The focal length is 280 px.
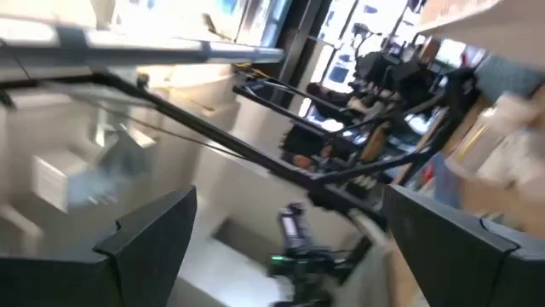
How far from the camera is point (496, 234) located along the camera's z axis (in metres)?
0.066

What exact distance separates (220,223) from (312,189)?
4390 millimetres

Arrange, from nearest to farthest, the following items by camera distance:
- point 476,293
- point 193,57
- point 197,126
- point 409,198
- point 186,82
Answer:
point 476,293
point 409,198
point 197,126
point 193,57
point 186,82

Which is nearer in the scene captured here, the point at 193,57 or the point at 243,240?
the point at 193,57

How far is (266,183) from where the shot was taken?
184.25 inches

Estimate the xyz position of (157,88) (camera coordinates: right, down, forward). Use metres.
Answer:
(-1.304, -0.746, 3.172)

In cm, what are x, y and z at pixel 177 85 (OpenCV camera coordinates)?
(-117.0, -84.9, 347.5)

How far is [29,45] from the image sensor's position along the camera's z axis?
127.1 centimetres

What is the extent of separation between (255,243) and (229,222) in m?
0.590

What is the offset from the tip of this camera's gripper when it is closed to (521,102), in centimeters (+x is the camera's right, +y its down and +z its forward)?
(34.2, -9.0, 27.7)

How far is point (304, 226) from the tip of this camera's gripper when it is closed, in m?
0.991

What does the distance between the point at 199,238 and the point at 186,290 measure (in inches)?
36.76

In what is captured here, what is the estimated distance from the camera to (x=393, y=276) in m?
0.598

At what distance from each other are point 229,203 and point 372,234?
4362 millimetres

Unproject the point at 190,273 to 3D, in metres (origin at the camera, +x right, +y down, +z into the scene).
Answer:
(-1.167, 1.733, 4.006)

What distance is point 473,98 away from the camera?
2.037 feet

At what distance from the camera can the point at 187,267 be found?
4.072m

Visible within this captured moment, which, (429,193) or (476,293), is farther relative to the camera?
(429,193)

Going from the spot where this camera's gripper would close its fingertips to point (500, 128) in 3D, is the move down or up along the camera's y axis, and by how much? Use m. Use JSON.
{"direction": "up", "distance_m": 0.055}

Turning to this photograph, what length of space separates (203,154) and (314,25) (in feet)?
9.675

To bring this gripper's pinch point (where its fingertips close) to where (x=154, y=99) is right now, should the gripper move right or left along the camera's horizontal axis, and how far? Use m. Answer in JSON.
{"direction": "left", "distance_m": 0.406}

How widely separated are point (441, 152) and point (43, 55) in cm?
172.4

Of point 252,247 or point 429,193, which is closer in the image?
point 429,193

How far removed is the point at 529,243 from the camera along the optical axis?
62mm

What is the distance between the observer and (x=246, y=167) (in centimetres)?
474.4

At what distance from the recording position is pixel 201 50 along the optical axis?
2.647 meters

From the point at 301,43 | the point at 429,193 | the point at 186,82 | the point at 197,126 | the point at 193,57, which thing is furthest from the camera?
the point at 301,43
